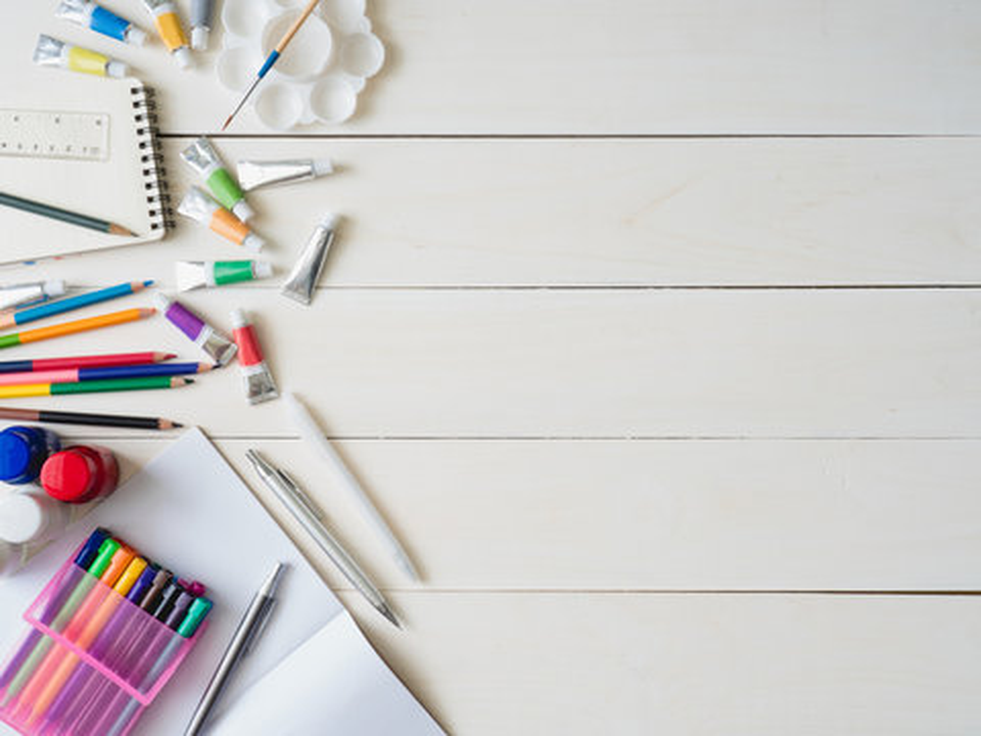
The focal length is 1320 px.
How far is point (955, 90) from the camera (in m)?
0.831
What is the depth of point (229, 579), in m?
0.825
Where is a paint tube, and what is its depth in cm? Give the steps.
Location: (281, 172)
Opposite edges: (240, 176), (332, 166)
Size in pixels = √((332 − 240)² + (176 − 166)²) = 93 px
Real size ≈ 5.7 cm
Distance from the camera = focal length × real size / size in pixels = 1320 × 5.7 / 93 = 80.9 cm
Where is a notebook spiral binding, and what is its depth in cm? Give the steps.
Location: (152, 158)
Opposite edges: (139, 84), (164, 230)
Size in pixels = √((164 − 139)² + (230 − 84)²) = 148 px
Real size ≈ 9.1 cm
Distance from the camera = focal length × real size / size in pixels = 1320 × 9.1 / 148 = 81.2 cm
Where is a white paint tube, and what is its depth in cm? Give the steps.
Location: (311, 262)
Opposite edges: (293, 299), (332, 213)
Size in pixels = √((332 − 293)² + (299 − 213)²) = 94 px
Real size ≈ 5.8 cm
Distance from the camera = focal length × real size / size in pixels = 1320 × 5.8 / 94 = 81.4 cm
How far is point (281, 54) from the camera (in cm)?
80.7
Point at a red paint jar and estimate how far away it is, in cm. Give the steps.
Location: (80, 475)
Opposite edges: (41, 479), (117, 469)
Size in pixels = √((117 − 41)² + (479 − 469)²) = 77 px
Real size ≈ 4.5 cm
Distance from the camera = focal length × real size / size in pixels = 1320 × 4.5 / 77 = 77.1 cm
